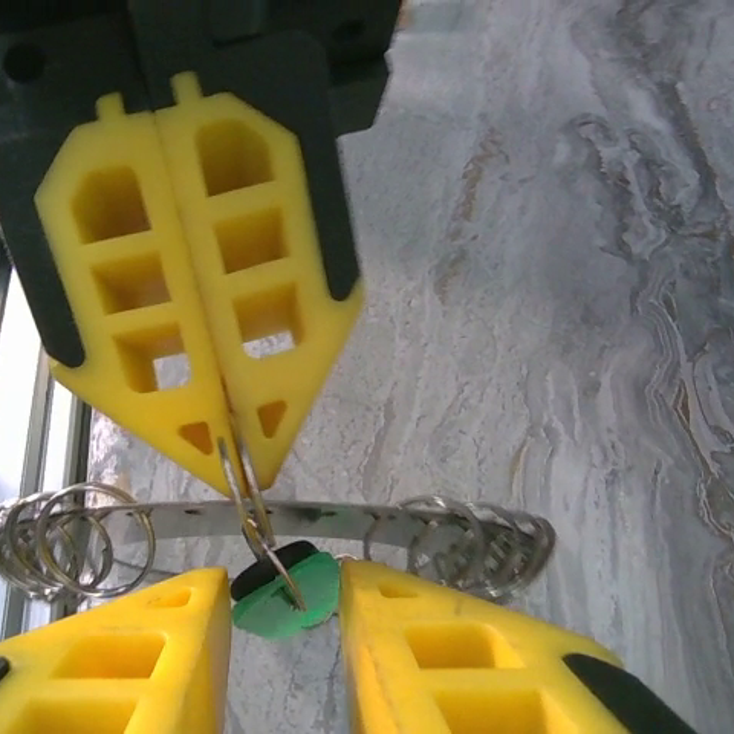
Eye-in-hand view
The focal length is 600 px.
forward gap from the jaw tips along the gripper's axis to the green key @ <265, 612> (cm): 1.0
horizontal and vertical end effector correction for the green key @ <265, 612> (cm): left by 0.4, down by 1.5
